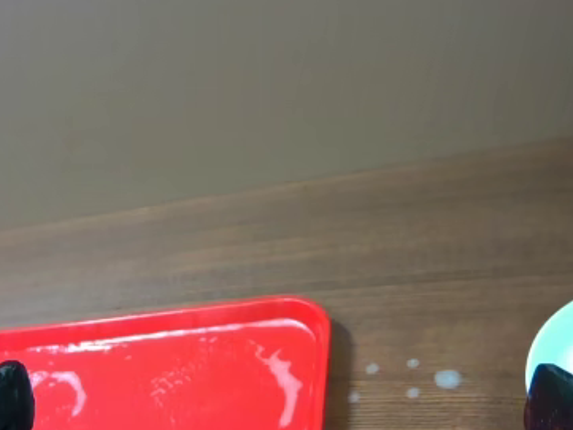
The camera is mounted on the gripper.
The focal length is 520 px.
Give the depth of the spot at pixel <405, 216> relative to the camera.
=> The spot at pixel <405, 216> appears at a camera distance of 50.6 cm.
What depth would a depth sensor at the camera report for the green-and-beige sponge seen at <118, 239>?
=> I can't tell, because I don't see any green-and-beige sponge.
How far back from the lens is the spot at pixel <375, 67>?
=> The distance from the camera to the spot at pixel <375, 67> is 56.1 cm.
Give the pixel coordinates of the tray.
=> <142, 375>
